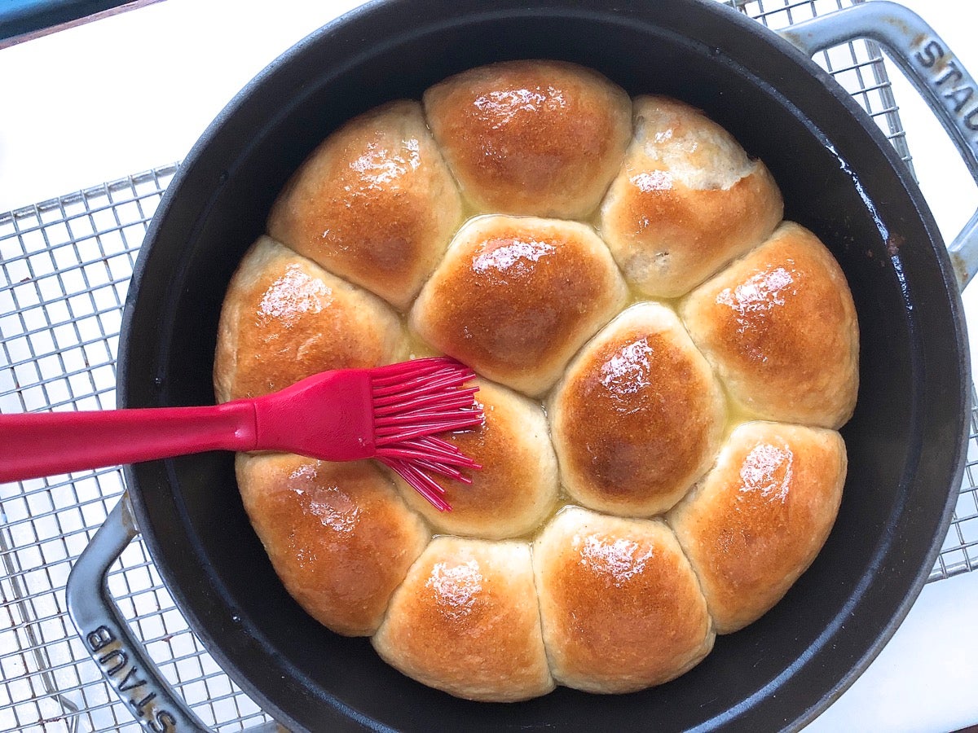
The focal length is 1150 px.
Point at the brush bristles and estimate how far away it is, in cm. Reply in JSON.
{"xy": [424, 417], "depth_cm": 38.8}
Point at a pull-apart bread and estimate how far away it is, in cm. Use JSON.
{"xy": [571, 368], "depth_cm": 39.6}
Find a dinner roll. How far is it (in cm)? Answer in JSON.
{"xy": [518, 298], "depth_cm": 38.1}
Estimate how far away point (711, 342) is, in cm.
39.5
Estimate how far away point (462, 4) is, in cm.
38.5
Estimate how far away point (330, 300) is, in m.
0.393
